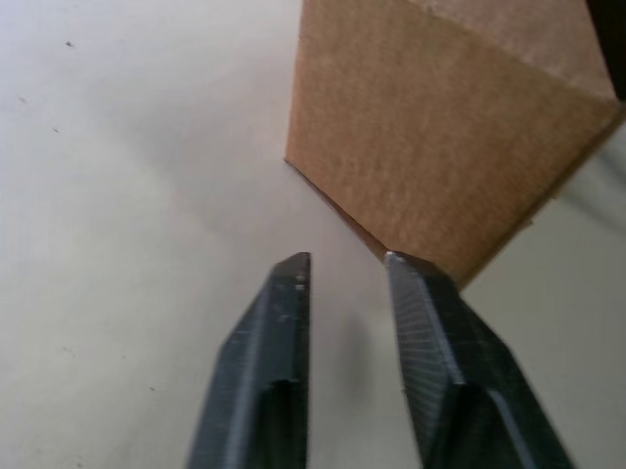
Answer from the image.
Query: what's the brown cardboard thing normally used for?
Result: A cardboard box is normally used for storing or shipping things.
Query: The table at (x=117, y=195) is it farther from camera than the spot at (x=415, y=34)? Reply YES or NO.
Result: YES
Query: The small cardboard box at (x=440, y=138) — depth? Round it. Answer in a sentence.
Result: The depth is 8 cm.
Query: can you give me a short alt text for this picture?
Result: Two dark gripper fingers near the corner of a brown cardboard box on a pale surface.
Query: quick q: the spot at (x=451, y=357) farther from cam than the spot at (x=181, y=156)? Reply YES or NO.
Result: NO
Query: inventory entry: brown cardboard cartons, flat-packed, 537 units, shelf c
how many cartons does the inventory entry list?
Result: The entry lists 537 units.
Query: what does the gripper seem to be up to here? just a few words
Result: reaching toward a cardboard box
